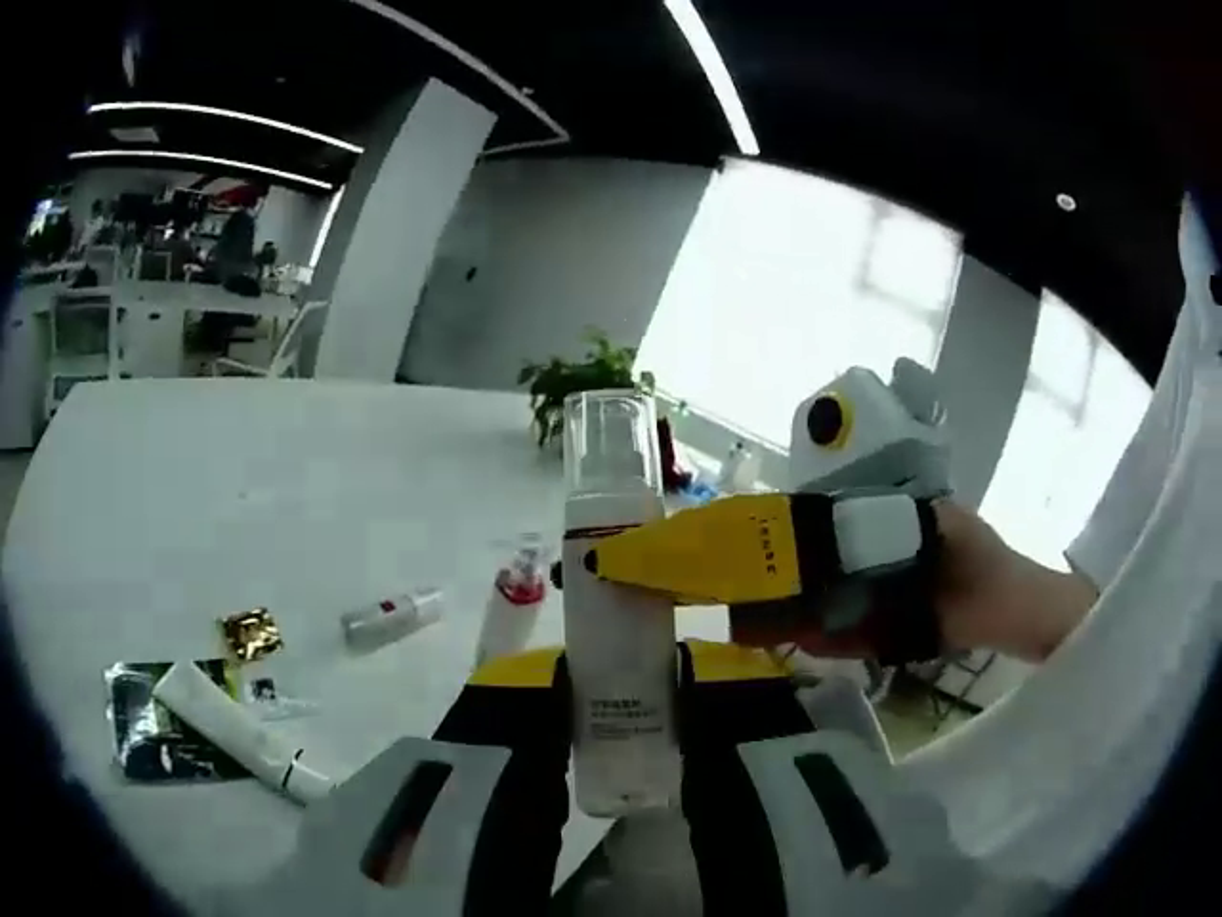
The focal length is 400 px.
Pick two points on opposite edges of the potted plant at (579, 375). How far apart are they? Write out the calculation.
True span ≈ 31.4 cm
Edges: (531, 408), (622, 348)
Span in pixels = √((622 - 531)² + (408 - 348)²) = 109 px
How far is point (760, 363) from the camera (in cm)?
227.8
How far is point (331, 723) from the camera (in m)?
0.216
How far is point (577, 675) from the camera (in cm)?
9.4
